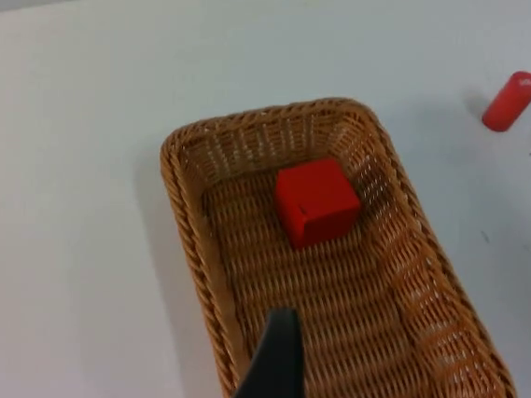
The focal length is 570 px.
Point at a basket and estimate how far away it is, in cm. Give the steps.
Position in the image: (170, 169)
Opposite edges: (200, 304), (437, 239)
Span in the image = √((437 − 200)² + (304 − 239)²) = 246 px
Actual span ≈ 18.7 cm
Distance = focal length × actual span ÷ span in the image = 570 × 18.7 ÷ 246 = 43.3 cm
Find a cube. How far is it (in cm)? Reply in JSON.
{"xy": [317, 201], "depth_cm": 43.9}
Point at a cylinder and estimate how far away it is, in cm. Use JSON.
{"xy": [510, 102], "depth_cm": 54.0}
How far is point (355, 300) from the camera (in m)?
0.457
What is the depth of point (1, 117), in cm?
54.1
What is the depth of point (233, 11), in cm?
63.8
